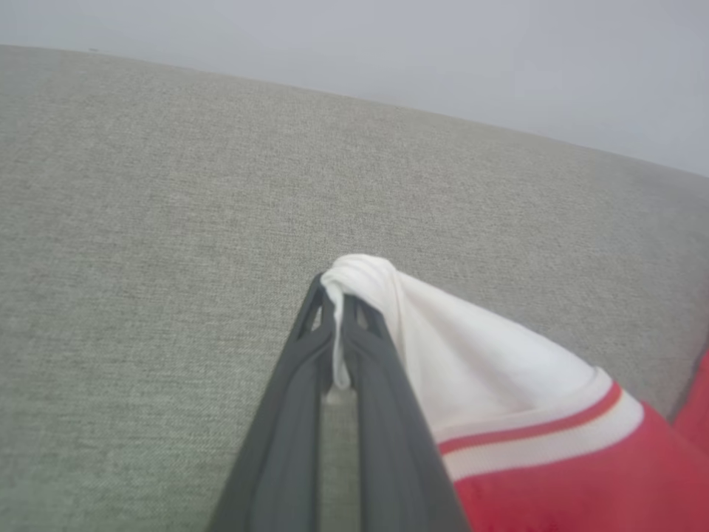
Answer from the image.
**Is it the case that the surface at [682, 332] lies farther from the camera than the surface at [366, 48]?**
No.

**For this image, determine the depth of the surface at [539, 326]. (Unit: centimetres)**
Approx. 19.2cm.

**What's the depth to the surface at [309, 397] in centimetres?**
Approx. 6.6cm.

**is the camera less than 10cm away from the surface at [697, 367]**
No.

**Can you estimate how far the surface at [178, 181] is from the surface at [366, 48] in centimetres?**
Approx. 36.3cm.

